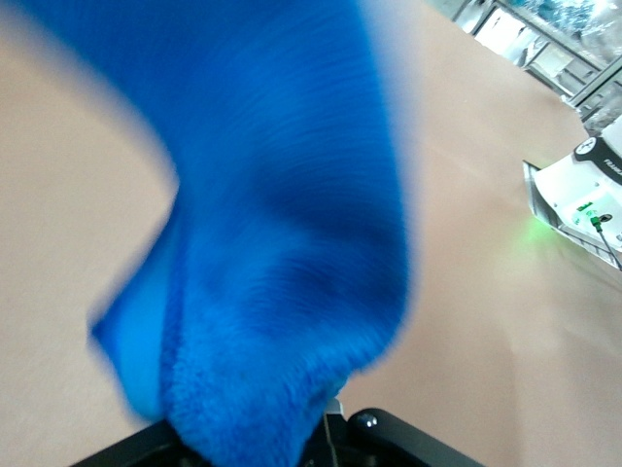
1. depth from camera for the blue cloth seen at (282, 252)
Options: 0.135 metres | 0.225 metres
0.135 metres
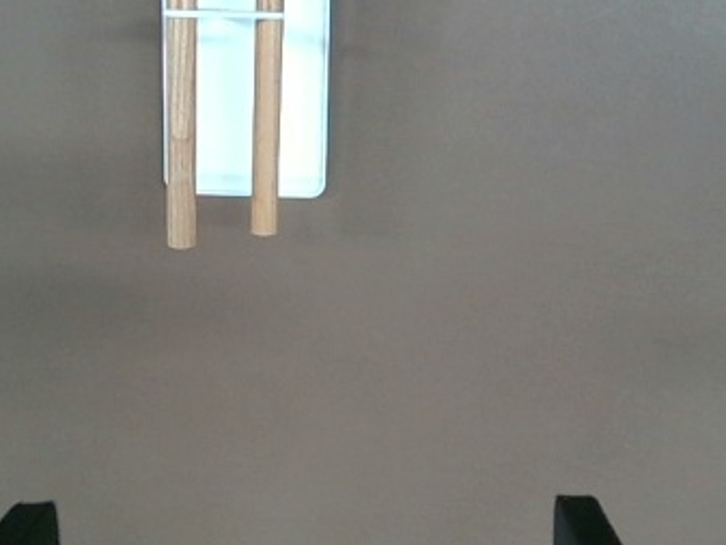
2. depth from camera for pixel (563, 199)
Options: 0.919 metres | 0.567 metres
0.567 metres
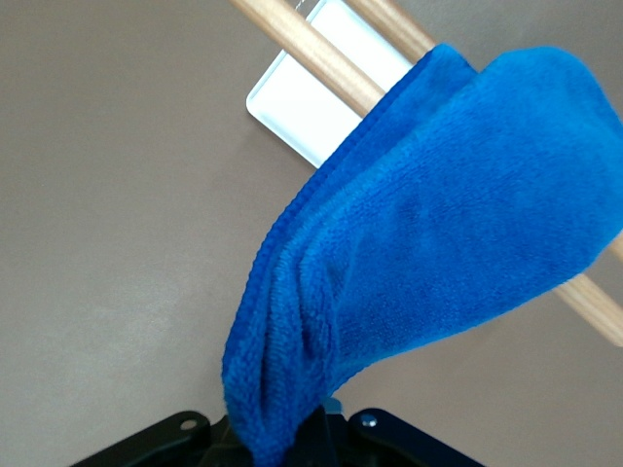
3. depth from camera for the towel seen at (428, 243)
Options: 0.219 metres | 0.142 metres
0.142 metres
